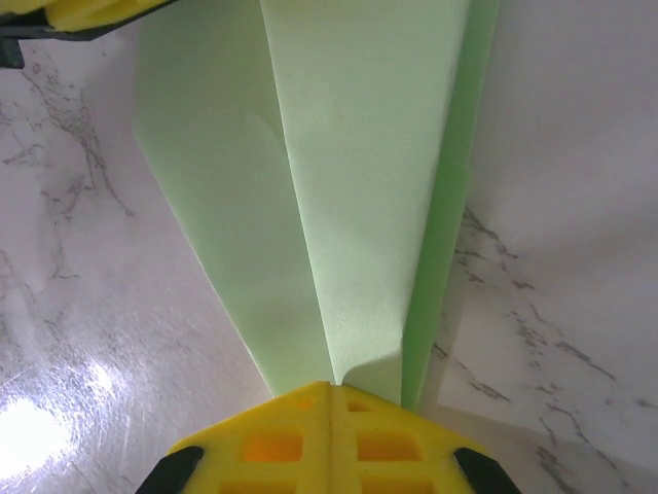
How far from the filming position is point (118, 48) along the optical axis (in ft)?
0.40

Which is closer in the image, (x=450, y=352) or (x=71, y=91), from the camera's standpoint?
(x=450, y=352)

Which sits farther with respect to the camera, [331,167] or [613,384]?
[331,167]

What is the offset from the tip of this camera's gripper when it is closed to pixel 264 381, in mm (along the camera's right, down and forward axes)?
(-17, -2, 12)

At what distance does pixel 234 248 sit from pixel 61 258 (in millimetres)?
82

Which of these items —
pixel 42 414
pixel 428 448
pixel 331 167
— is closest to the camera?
pixel 428 448

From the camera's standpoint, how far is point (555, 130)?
0.07 m

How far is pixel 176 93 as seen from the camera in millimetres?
112

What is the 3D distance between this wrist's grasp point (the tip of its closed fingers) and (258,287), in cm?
3.4

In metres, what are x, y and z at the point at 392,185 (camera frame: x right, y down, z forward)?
(0.013, -0.013, 0.083)

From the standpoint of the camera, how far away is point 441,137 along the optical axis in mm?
78

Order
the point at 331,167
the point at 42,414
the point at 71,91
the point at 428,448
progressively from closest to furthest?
the point at 428,448, the point at 331,167, the point at 71,91, the point at 42,414

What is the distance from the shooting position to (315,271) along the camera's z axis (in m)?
0.09

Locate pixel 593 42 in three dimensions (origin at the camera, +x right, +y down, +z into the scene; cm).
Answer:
(4.4, -3.4, 6.6)

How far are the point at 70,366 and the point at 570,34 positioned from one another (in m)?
0.18

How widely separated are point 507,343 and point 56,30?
10.2cm

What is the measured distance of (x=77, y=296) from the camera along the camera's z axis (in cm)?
14.2

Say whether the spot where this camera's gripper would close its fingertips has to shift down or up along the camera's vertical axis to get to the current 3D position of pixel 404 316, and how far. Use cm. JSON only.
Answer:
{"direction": "up", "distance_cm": 2.2}

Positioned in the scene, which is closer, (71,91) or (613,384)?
(613,384)

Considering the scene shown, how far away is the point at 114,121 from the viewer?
0.12m

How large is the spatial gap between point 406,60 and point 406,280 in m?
0.04

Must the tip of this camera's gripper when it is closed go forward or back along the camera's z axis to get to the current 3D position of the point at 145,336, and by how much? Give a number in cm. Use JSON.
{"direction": "forward", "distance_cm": 3.3}

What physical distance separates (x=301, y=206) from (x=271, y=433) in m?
0.05

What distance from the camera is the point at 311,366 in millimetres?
98

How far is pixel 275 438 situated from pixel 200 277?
55 millimetres

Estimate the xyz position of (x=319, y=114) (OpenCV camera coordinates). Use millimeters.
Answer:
(-2, -30, 90)

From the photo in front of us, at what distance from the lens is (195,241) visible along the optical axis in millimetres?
113
